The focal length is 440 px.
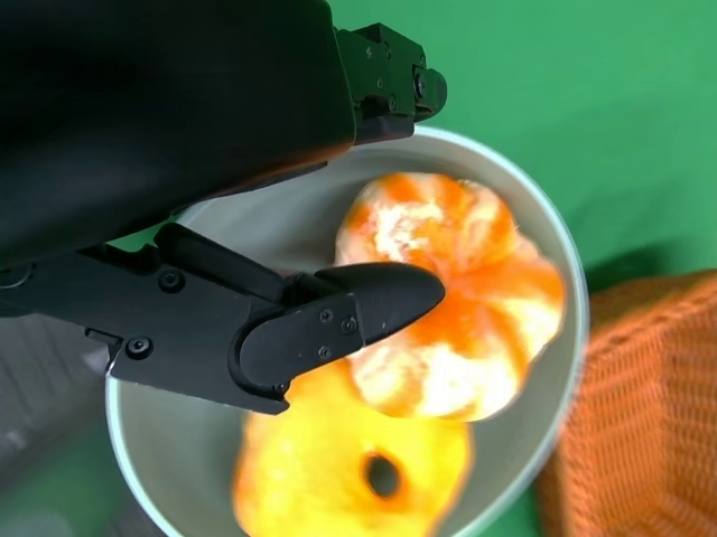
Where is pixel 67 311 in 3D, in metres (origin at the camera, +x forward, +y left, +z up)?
(0.087, 0.059, -0.008)

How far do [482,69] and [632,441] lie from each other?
0.306m

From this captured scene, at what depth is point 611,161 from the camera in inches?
11.63

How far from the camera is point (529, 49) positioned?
10.20 inches

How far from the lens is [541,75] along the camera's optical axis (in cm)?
26.6

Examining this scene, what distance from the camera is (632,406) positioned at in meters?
0.339

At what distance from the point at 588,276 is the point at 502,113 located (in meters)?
0.135

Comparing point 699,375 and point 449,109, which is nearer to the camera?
point 449,109

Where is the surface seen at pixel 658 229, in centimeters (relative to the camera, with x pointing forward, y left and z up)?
(32.1, -21.5, 2.9)

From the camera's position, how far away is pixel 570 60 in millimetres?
268

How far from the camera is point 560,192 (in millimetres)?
291

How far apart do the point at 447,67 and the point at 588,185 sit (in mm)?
128

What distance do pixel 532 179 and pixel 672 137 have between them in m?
0.114

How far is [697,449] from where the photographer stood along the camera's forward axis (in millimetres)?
357

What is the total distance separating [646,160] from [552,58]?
10.4cm

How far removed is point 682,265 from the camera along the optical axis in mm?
336

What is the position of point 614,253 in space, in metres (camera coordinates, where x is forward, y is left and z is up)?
(0.315, -0.179, 0.012)

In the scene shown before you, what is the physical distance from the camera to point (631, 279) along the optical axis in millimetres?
325

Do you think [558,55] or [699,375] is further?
[699,375]

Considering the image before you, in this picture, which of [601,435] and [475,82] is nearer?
[475,82]

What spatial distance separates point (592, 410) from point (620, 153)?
0.605 ft
